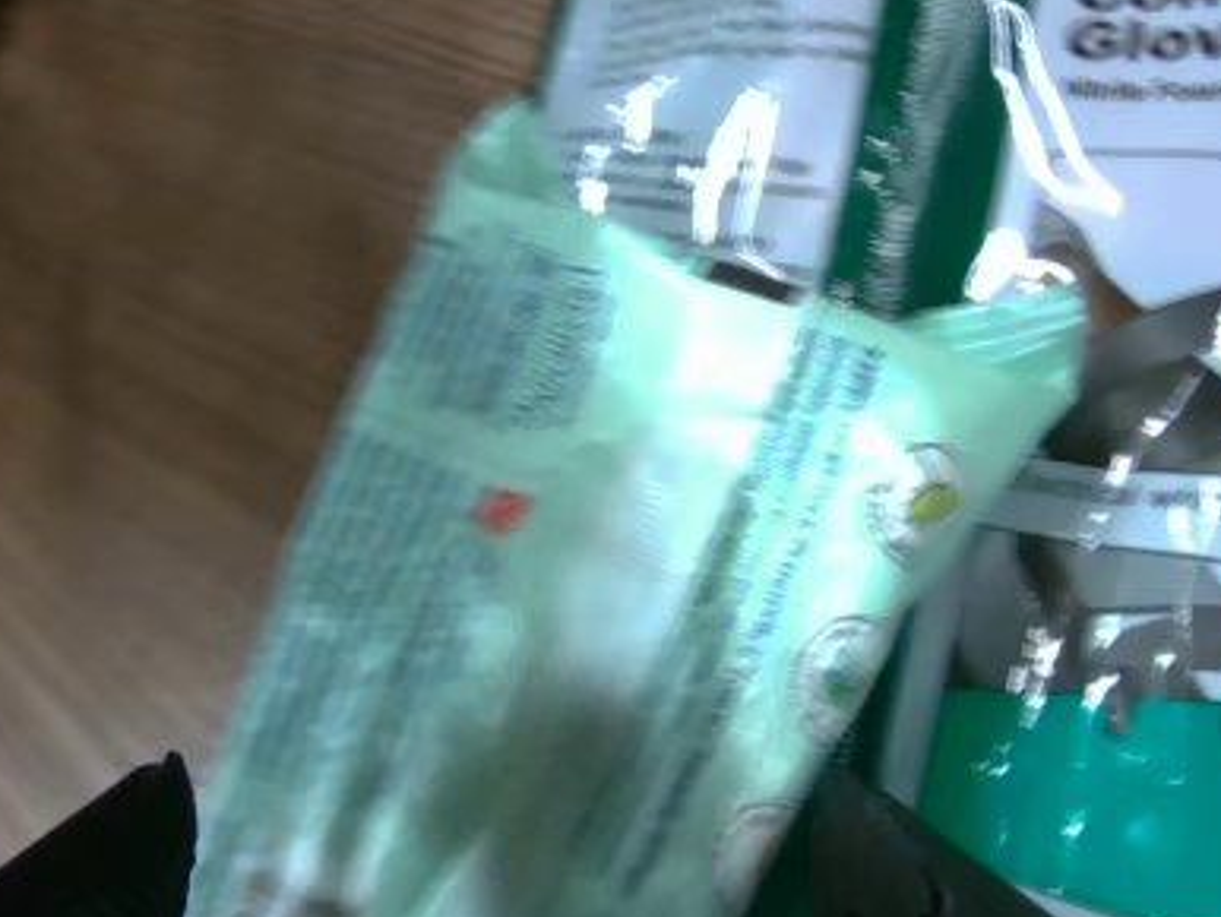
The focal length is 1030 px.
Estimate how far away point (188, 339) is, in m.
0.203
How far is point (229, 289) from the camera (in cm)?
20.2
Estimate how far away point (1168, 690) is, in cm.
10.8
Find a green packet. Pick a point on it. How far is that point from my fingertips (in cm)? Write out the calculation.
Where the fingertips would meet: at (496, 817), depth ≈ 9.5 cm
Green packet: at (659, 475), depth ≈ 10.9 cm
Forward = object depth − fingertip depth = 10.9 − 9.5 = 1.4 cm
Right of the fingertips ≈ 1.7 cm
Down from the fingertips ≈ -3.1 cm
Total distance = √(forward² + right² + down²) = √(1.4² + 1.7² + (-3.1)²) = 3.8 cm
